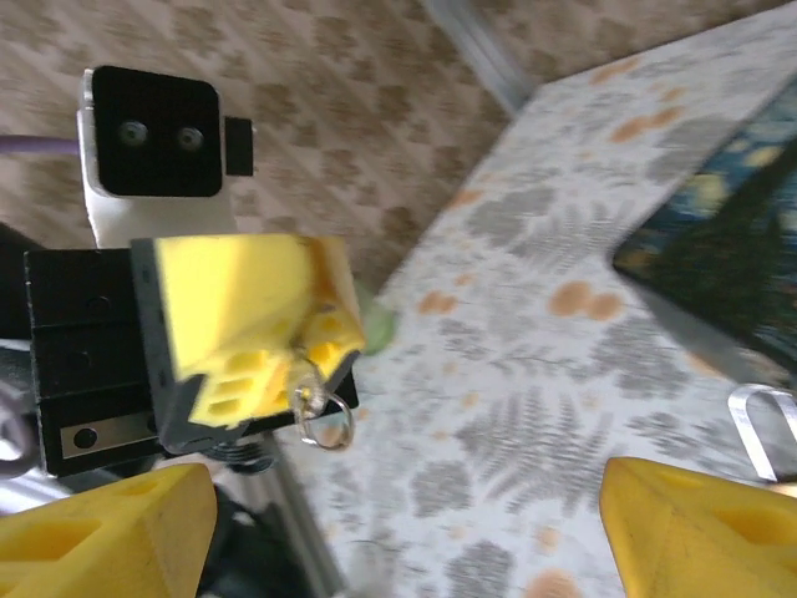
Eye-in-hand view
Q1. How far forward, along the gripper's axis, is the Starry Night box lid from the tips of the jaws, in inches? Digits only.
A1. 6.7

Q2. Relative to my gripper, is the Starry Night box lid on the left or the right?
A2. right

